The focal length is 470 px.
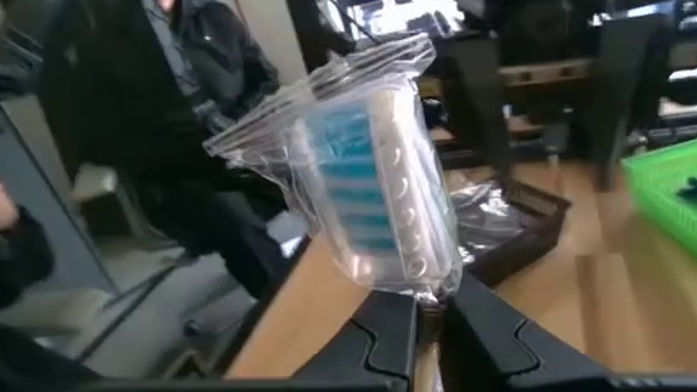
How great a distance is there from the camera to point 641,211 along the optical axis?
1.526 ft

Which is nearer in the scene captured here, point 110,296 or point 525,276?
point 525,276

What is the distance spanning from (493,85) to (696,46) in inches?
3.83

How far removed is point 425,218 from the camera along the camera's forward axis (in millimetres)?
94

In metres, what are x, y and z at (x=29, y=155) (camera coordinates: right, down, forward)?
(-1.287, -0.165, 1.957)

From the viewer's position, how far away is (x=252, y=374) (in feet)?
1.399

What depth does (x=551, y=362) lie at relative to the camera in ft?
0.193

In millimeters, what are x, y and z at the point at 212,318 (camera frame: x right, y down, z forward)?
(-526, 477, 1841)

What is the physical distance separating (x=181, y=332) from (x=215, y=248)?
612 millimetres

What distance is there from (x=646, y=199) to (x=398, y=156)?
0.451 metres

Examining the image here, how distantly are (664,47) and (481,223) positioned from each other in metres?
0.262

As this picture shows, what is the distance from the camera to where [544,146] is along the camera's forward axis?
0.621 meters

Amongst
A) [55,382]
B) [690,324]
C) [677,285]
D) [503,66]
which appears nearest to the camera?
[503,66]

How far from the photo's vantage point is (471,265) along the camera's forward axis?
15.86 inches

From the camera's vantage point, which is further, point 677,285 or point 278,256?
point 278,256

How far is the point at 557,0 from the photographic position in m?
0.222

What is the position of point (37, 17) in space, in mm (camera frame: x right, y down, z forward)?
(-367, -211, 573)

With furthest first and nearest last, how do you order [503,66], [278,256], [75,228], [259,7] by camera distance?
[259,7], [75,228], [278,256], [503,66]

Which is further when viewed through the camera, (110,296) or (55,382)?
(110,296)

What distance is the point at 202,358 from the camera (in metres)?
0.415

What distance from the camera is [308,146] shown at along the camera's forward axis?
0.332ft

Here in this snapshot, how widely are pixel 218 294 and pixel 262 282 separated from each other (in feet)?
2.361

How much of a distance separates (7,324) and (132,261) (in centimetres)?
181.8
